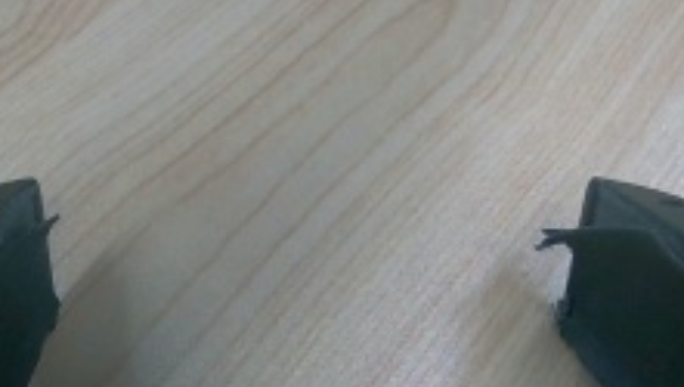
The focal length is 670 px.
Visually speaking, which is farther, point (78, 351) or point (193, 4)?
point (193, 4)

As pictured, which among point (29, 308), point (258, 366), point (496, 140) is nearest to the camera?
point (29, 308)

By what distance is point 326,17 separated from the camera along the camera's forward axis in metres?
0.131

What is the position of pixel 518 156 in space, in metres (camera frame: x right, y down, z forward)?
(0.030, -0.006, 0.121)

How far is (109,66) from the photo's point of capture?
12.2 centimetres

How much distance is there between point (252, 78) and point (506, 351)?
0.209ft

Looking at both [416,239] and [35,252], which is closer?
[35,252]

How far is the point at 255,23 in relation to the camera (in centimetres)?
12.9

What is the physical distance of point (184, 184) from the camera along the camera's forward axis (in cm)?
11.2

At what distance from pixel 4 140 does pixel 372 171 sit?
6.5 centimetres

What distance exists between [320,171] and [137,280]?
0.117 ft

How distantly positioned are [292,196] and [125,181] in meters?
0.029

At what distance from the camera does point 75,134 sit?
0.115 metres

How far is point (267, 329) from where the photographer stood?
4.05 inches

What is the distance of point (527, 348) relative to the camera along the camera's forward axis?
106 millimetres

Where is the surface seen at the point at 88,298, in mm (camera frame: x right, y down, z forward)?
(-40, 17, 102)

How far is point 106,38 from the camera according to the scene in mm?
124

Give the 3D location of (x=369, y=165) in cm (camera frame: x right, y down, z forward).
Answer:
(0.4, -0.5, 11.8)

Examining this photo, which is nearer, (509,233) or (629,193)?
(629,193)

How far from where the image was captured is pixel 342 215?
4.45 inches

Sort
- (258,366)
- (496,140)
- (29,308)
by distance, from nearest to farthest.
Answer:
(29,308) → (258,366) → (496,140)

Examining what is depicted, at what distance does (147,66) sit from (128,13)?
0.013 meters
